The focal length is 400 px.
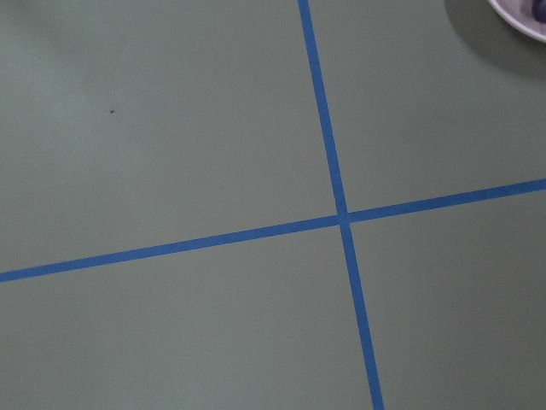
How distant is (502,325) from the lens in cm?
36.4

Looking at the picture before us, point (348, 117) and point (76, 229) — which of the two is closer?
point (348, 117)

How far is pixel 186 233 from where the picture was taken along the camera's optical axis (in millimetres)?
406

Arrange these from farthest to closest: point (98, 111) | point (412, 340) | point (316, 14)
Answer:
point (98, 111) > point (316, 14) > point (412, 340)

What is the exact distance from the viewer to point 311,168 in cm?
39.2

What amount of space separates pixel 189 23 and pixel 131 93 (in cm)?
9.6

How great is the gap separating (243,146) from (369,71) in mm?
145

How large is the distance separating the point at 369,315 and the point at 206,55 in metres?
0.308

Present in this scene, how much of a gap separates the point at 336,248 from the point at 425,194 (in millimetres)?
98

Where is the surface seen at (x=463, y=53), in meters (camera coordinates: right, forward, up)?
(0.182, 0.378, 0.147)

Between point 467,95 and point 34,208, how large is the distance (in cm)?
46.0

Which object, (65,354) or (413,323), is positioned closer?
(413,323)

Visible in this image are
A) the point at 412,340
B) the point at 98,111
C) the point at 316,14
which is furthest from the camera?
the point at 98,111

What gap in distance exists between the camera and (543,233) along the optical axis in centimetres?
36.2

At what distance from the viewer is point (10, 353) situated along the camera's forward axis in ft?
1.400

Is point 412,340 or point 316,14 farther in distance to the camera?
point 316,14

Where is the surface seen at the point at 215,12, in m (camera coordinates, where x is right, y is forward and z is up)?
(-0.060, 0.412, 0.202)

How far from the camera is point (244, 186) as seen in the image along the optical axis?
0.400 m

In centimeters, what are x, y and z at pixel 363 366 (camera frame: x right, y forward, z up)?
(8.6, 37.9, -15.3)

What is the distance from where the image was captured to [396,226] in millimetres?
379

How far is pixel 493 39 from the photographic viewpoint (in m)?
0.375

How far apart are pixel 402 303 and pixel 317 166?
0.507ft

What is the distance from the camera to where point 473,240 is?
1.214 feet
